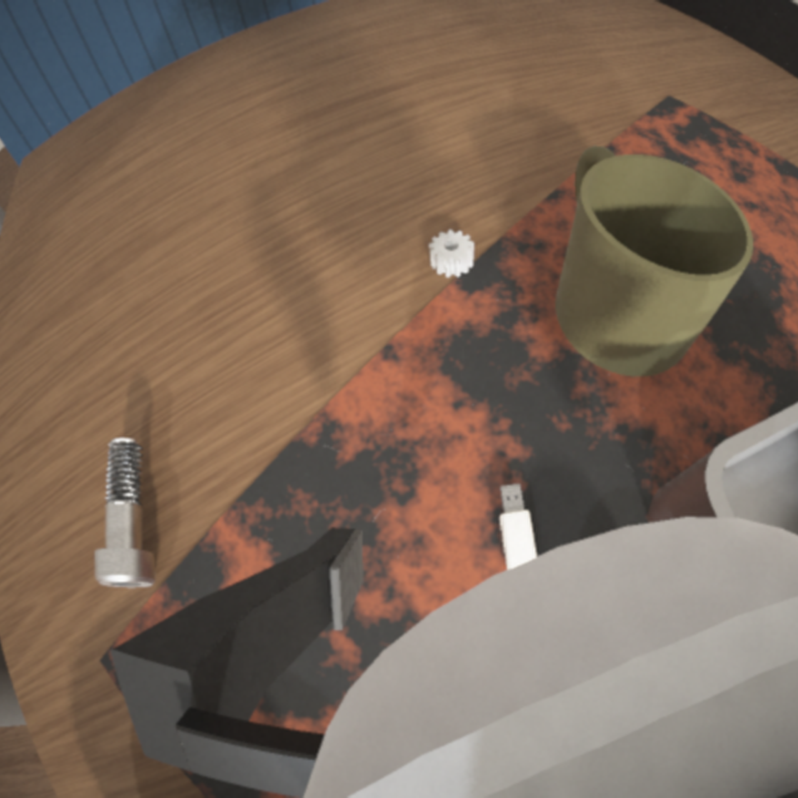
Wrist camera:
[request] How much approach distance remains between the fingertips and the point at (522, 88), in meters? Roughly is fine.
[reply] approximately 0.22 meters
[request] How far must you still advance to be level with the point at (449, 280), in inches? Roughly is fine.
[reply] approximately 4 inches
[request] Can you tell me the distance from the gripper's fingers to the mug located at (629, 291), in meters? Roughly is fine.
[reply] approximately 0.11 meters
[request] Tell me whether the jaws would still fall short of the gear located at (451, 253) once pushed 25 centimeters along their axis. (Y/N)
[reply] N
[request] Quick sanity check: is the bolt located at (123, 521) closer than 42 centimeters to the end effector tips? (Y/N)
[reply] Y
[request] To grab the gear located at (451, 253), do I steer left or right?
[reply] left
